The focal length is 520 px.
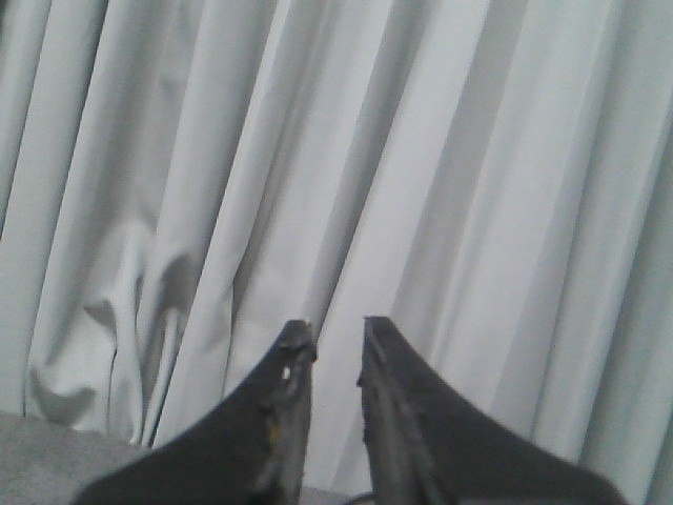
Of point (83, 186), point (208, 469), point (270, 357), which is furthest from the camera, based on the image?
point (83, 186)

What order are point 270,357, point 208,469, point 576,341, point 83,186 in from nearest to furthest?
point 208,469
point 270,357
point 83,186
point 576,341

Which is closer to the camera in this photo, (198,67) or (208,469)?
(208,469)

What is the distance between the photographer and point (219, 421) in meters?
0.07

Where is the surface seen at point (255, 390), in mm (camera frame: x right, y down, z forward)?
(-13, 24, 79)

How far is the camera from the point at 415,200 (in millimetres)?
672

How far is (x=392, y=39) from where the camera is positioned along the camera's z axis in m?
0.68

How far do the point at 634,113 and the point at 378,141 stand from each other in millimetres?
353

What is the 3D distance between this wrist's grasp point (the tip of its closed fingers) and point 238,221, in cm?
56.3

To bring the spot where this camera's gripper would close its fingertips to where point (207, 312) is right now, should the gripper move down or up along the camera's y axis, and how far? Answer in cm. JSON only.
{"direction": "down", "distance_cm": 7.0}

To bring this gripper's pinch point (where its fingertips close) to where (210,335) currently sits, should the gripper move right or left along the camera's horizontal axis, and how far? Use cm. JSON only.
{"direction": "left", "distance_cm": 16.2}

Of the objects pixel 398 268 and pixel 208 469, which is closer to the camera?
pixel 208 469

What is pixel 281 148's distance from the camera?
69.9 centimetres

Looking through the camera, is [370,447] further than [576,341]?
No

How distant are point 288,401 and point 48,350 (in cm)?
68.2

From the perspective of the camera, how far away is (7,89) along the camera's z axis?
0.64 m

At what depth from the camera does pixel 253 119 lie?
654mm

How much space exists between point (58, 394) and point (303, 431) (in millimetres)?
684

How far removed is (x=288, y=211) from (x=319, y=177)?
6.3 centimetres

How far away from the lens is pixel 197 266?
0.69m

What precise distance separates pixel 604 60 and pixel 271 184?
1.524 ft

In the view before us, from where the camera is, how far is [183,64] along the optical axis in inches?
28.05

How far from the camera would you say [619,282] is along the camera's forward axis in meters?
0.71

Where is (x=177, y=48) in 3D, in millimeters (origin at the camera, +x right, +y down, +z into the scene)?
(-218, -249, 711)

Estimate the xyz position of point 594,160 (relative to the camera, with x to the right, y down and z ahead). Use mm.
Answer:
(356, -99, 723)

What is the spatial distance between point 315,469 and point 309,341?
25.81 inches

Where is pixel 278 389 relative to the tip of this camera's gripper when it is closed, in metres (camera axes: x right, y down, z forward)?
(-0.009, -0.009, -0.037)
